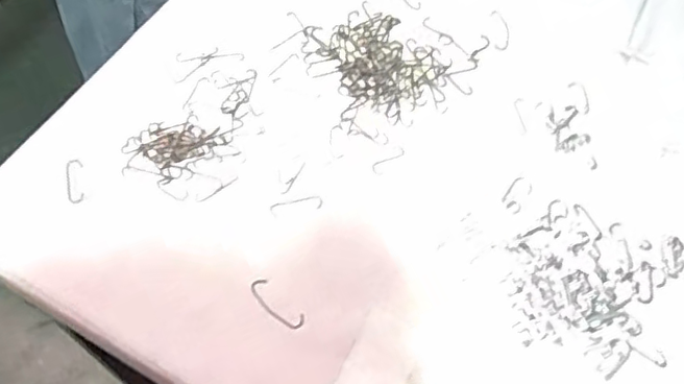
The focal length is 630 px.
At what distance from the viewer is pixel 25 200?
1.662ft

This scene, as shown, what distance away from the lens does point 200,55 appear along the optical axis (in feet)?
1.946

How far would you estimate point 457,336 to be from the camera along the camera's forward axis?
46.8 centimetres

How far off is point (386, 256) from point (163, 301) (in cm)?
17.5

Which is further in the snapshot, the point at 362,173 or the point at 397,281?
the point at 362,173

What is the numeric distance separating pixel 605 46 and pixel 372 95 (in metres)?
0.242

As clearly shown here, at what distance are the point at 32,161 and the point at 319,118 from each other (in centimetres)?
24.5

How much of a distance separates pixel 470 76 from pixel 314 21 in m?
0.163

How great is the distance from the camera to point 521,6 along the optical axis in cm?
65.1

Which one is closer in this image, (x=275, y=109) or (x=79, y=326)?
(x=79, y=326)

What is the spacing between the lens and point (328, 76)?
593 mm

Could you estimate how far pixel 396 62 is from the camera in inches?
23.71

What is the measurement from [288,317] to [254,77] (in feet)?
0.769

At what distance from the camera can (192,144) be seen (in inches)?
21.43

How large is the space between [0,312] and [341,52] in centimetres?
101.5

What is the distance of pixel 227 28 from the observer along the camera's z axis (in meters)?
0.610

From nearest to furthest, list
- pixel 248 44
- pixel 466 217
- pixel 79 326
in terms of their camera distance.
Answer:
pixel 79 326, pixel 466 217, pixel 248 44

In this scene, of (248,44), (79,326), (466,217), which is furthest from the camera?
(248,44)

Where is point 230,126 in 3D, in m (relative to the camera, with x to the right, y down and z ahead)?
(-0.098, -0.058, 0.557)

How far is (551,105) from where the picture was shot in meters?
0.583

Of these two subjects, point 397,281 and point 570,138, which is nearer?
point 397,281

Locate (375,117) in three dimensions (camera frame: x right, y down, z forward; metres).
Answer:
(0.031, -0.068, 0.571)

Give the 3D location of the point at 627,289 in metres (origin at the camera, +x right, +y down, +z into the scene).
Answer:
(0.222, 0.076, 0.491)
